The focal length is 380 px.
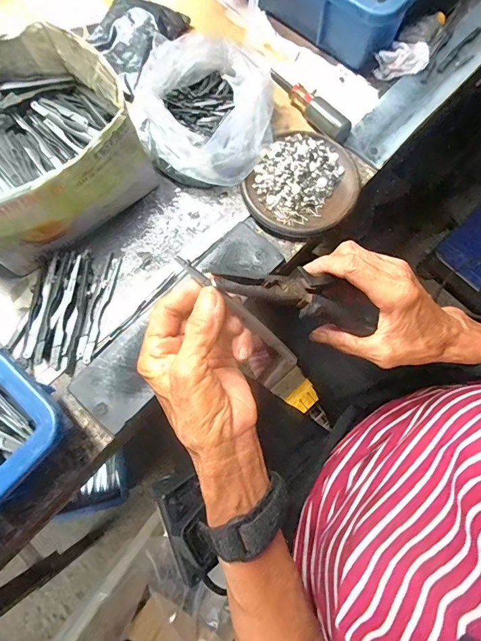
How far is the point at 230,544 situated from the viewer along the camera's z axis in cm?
23.1

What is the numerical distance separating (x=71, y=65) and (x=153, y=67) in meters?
0.074

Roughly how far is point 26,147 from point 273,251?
9.12 inches

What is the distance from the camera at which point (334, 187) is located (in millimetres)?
375

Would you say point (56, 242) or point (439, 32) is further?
point (439, 32)

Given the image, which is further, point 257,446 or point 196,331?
point 257,446

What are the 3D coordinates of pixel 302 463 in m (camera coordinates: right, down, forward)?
(0.065, 0.150, 0.396)

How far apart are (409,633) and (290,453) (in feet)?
0.641

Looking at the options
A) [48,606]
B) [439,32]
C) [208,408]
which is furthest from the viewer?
[48,606]

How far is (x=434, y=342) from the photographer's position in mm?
281

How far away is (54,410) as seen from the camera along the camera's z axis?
0.837 feet

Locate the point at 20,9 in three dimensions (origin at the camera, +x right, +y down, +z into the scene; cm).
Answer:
(-25.9, -36.7, 44.6)

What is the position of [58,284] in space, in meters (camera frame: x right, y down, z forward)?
(-0.165, -0.033, 0.342)

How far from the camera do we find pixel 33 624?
0.805 m

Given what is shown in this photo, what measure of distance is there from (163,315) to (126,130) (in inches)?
6.39

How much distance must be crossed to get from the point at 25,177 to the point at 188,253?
0.147 metres

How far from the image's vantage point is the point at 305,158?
366 millimetres

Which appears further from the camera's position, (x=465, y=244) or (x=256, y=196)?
(x=465, y=244)

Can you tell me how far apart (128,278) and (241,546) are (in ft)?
0.795

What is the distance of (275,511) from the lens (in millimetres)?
243

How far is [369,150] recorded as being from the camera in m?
0.391

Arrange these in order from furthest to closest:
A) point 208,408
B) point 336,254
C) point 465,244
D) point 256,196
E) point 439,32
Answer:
point 465,244
point 439,32
point 256,196
point 336,254
point 208,408

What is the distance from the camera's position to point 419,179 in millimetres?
1030
